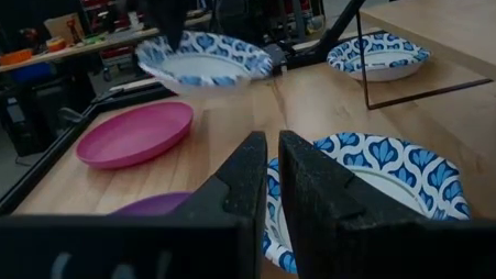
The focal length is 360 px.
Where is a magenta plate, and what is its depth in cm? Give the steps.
Pixel: (131, 138)
Edge pixels: (77, 156), (192, 117)
Size in pixels = √((192 − 77)² + (156 − 117)²) = 121 px
Actual size ≈ 18.6 cm
Depth = focal length × actual size ÷ size in pixels = 360 × 18.6 ÷ 121 = 55.3 cm
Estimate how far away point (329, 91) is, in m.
0.61
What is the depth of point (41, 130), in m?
2.94
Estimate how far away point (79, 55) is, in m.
3.06
